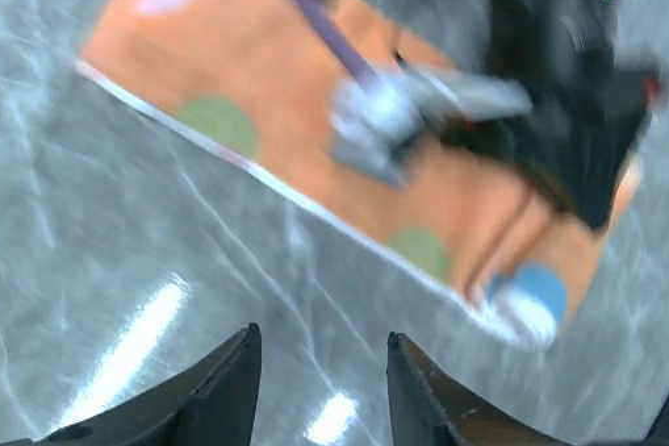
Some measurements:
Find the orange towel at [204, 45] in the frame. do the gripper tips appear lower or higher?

lower

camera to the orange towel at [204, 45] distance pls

28.8 centimetres

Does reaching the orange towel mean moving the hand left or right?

left

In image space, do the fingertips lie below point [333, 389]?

no

